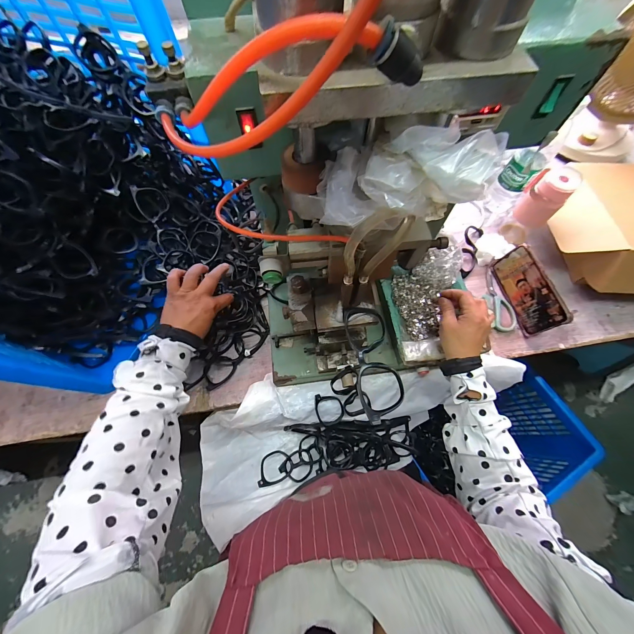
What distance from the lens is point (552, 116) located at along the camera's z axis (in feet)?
0.786

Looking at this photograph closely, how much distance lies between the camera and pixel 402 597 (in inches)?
7.94

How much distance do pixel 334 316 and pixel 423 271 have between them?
0.773 feet

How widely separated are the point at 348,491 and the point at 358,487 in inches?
0.58

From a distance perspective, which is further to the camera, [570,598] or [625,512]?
[625,512]

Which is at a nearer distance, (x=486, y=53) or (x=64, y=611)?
(x=486, y=53)

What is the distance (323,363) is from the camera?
0.434 meters

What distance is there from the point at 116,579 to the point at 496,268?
714mm

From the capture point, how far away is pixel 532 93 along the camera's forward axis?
0.738ft

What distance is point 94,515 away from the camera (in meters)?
0.233

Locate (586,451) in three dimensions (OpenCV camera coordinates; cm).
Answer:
(75.1, 37.4, 74.3)

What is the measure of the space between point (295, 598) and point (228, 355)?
14.51 inches

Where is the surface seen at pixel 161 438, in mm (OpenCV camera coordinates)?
(-188, 148, 324)

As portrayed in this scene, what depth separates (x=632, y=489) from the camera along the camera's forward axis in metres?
1.040

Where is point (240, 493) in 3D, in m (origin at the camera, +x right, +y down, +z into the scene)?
(-0.135, 0.311, 0.472)

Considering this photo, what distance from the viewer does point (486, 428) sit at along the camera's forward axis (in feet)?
1.181

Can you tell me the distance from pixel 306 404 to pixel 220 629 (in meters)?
0.290

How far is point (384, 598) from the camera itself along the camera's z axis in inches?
7.83

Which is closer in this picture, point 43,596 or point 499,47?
point 499,47

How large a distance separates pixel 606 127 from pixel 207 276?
103.1 centimetres

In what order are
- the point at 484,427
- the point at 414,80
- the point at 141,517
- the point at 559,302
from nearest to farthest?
1. the point at 414,80
2. the point at 141,517
3. the point at 484,427
4. the point at 559,302

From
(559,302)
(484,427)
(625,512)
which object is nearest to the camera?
(484,427)

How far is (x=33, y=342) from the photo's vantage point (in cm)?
44.4
